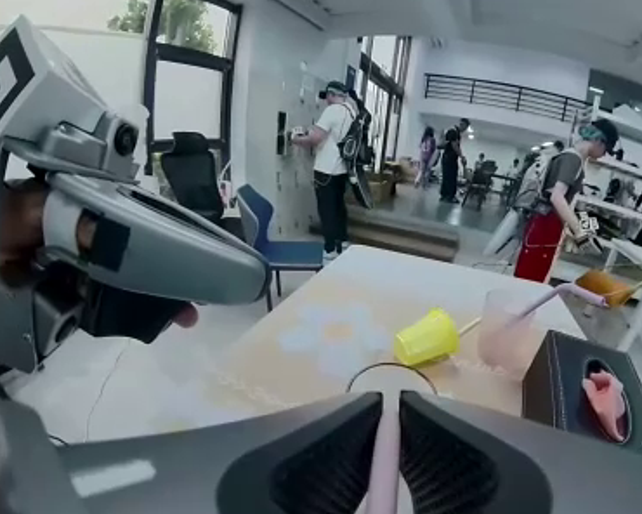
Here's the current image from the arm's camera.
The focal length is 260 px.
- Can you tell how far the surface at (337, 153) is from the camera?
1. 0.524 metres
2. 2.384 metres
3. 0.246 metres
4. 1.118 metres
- 2.
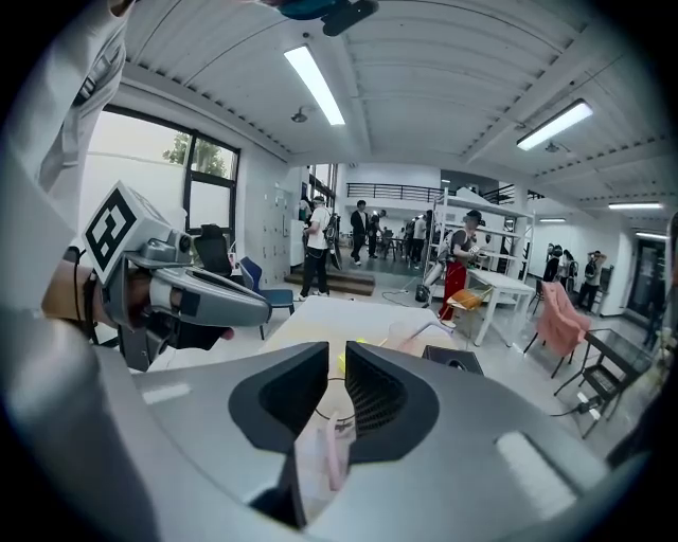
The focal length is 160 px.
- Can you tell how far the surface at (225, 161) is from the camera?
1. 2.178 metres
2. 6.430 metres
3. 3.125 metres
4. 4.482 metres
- 1.
